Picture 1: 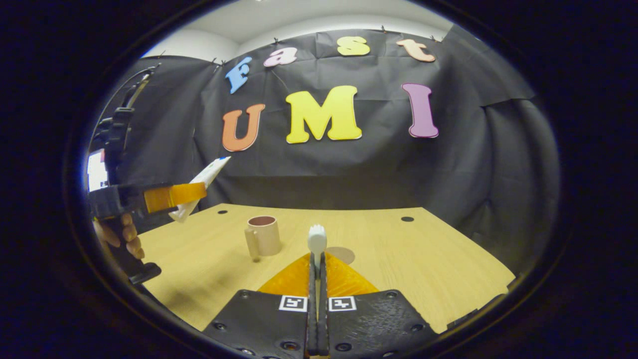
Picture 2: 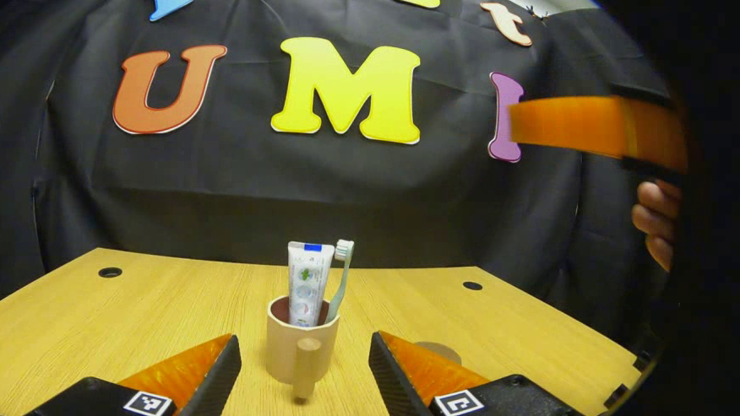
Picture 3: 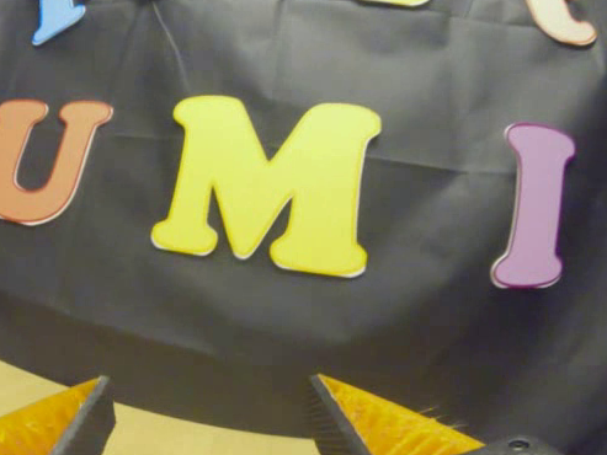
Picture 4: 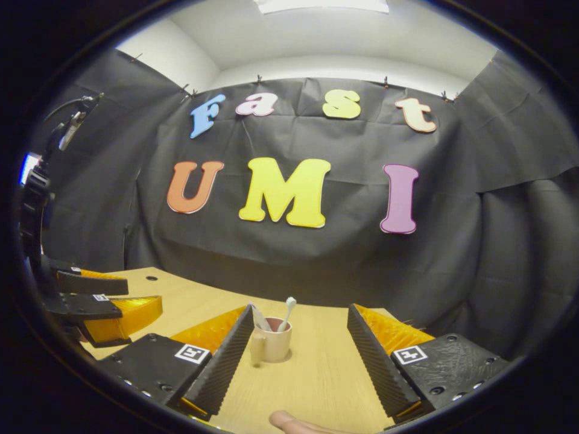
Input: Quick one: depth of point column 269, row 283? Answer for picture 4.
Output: ~711 millimetres
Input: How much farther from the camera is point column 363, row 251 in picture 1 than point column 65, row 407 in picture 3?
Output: 256 millimetres
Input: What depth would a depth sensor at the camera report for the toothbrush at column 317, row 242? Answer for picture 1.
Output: ~127 millimetres
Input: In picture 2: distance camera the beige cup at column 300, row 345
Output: ~179 millimetres
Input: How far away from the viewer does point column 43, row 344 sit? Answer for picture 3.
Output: ~583 millimetres
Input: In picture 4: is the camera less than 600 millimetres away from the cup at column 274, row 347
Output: yes
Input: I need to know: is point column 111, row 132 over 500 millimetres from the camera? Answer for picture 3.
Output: yes
